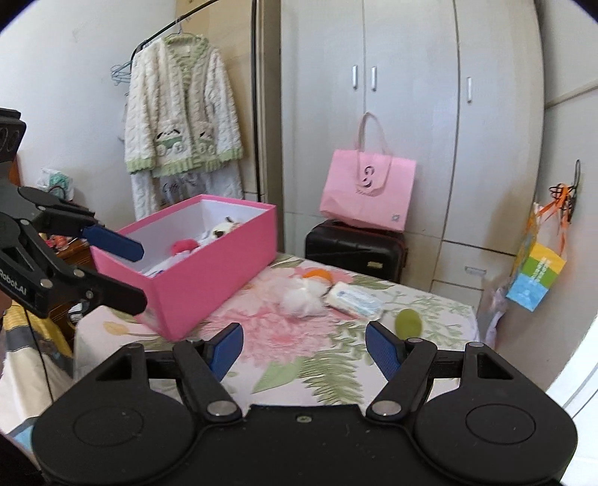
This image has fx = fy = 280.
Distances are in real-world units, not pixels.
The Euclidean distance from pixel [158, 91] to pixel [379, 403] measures 49 inches.
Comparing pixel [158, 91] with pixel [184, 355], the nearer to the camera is pixel [184, 355].
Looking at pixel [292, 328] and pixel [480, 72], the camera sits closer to pixel [292, 328].
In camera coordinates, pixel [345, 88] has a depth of 35 inches.
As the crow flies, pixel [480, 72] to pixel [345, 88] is 21 inches.
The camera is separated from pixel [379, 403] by 2 inches.
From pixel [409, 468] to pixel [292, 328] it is 14 inches.
